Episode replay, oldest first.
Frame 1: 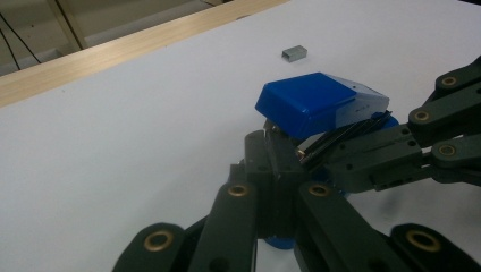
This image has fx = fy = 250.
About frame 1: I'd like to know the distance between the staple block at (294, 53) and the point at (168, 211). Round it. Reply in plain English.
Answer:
The segment joining the staple block at (294, 53) and the point at (168, 211) has a length of 0.19 m.
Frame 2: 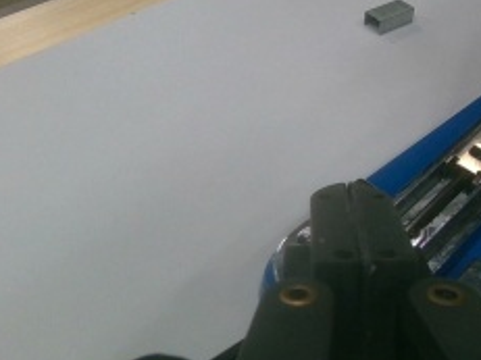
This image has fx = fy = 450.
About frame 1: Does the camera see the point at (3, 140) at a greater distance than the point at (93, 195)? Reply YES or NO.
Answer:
YES
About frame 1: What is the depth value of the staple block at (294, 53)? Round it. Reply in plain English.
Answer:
The staple block at (294, 53) appears at a camera distance of 0.25 m.
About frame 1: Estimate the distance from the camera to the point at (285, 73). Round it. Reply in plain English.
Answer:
From the lens, the point at (285, 73) is about 0.24 m away.
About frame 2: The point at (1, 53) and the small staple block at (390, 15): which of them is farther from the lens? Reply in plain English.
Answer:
Comparing how far the point at (1, 53) and the small staple block at (390, 15) are from the camera, the farther is the point at (1, 53).
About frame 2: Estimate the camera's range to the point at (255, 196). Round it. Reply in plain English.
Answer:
The depth of the point at (255, 196) is 0.17 m.
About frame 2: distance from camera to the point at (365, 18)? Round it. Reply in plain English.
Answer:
From the lens, the point at (365, 18) is about 0.24 m away.
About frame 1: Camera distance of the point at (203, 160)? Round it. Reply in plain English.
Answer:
The point at (203, 160) sits 0.17 m from the camera.
